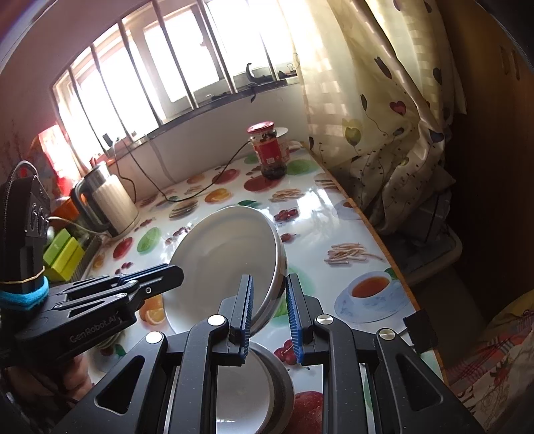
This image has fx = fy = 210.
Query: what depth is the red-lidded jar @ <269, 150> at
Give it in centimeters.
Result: 45.6
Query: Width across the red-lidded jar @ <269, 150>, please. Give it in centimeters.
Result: 5.9
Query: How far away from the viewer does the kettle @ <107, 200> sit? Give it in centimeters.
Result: 47.7
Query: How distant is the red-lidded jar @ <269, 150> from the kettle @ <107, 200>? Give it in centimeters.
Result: 49.5
